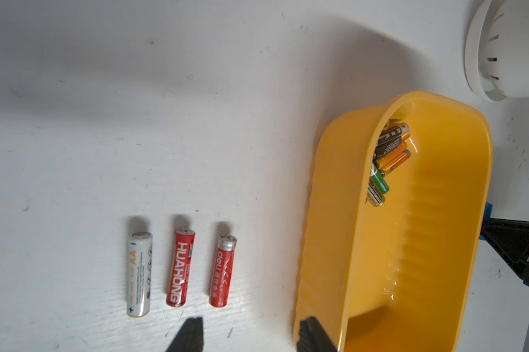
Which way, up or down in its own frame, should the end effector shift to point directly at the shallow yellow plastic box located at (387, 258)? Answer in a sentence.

To aim directly at the shallow yellow plastic box located at (387, 258), the end effector must shift, in its own frame, down.

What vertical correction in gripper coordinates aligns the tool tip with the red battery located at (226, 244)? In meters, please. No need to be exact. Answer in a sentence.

For the arm to point straight at the red battery located at (226, 244), its up/down shift in the end effector's frame is 0.04 m down.

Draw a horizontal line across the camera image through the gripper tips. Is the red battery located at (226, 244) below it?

No.

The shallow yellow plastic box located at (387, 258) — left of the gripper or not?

No

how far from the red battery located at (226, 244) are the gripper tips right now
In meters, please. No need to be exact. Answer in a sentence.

The distance from the fingertips to the red battery located at (226, 244) is 0.09 m.

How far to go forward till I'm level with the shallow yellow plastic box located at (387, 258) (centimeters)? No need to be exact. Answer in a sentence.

Ignoring sideways offset, the shallow yellow plastic box located at (387, 258) is ahead of the fingertips along the tool axis by 16 cm.

